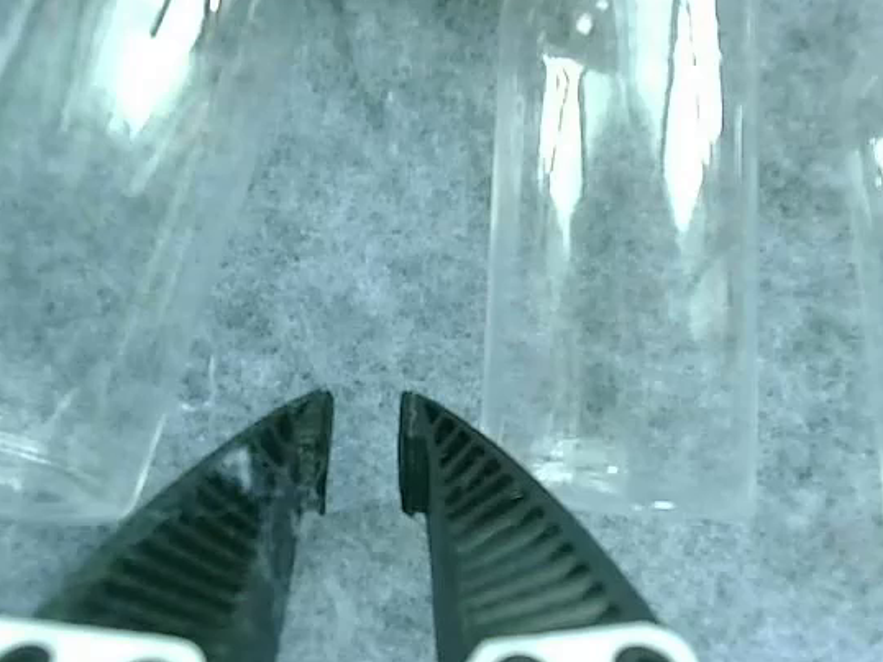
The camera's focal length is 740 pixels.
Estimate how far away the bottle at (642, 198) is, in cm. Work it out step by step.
Physical size ≈ 5.3 cm
Opposite edges: (492, 193), (753, 202)
Apparent size = √((753 − 492)² + (202 − 193)²) = 261 px
Distance from the camera = focal length × physical size ÷ apparent size = 740 × 5.3 ÷ 261 = 15.0 cm
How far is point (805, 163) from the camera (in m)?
0.15
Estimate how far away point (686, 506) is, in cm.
14.1
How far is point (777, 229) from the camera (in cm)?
14.9
